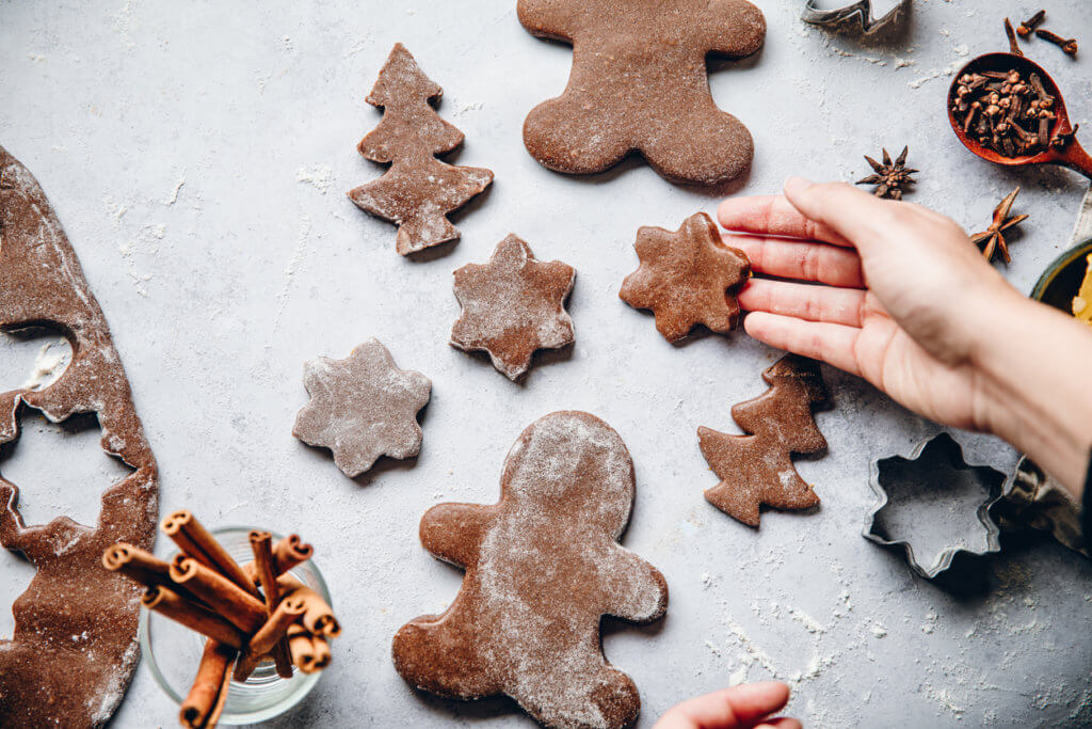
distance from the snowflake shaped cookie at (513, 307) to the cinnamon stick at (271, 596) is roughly 6.7 inches
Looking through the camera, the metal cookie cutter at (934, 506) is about 16.6 inches away.
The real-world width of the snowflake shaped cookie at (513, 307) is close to 2.5 inches.
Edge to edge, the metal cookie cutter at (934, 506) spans 2.7 inches.
